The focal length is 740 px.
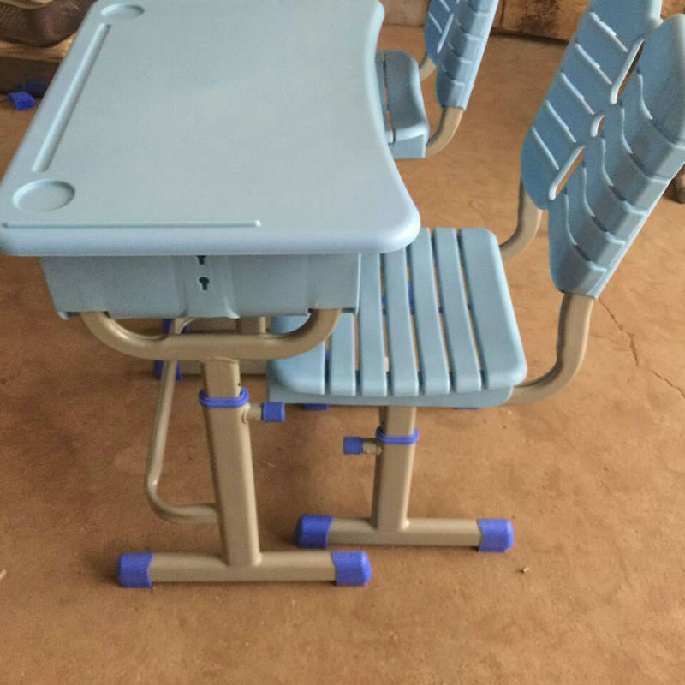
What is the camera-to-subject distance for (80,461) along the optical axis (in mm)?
1604

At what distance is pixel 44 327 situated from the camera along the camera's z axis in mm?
1942

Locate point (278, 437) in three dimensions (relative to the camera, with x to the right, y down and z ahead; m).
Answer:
(-0.14, 0.22, 1.68)

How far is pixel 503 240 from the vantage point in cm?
233

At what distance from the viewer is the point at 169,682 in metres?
1.26

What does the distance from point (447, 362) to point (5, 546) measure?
37.8 inches

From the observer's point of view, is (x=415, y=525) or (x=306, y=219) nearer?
(x=306, y=219)

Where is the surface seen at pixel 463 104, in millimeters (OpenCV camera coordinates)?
(257, -505, 1573)

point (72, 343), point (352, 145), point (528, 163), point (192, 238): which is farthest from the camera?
point (72, 343)

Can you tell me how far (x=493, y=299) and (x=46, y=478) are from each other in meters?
1.01

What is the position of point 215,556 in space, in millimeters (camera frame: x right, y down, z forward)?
(-236, 399, 1376)

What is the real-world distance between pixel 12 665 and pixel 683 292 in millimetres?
1926

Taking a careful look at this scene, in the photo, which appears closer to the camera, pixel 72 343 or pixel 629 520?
pixel 629 520

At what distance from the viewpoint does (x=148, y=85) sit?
3.46 feet

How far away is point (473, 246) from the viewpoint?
1.32m

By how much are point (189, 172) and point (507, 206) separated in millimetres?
1775

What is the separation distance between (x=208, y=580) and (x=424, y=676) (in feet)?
1.40

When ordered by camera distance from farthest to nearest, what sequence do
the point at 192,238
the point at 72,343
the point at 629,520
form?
the point at 72,343
the point at 629,520
the point at 192,238

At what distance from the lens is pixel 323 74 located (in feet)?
3.59

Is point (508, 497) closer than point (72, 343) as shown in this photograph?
Yes

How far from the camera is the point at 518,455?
166cm

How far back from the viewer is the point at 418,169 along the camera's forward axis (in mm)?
2645

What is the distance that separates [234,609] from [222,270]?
757mm
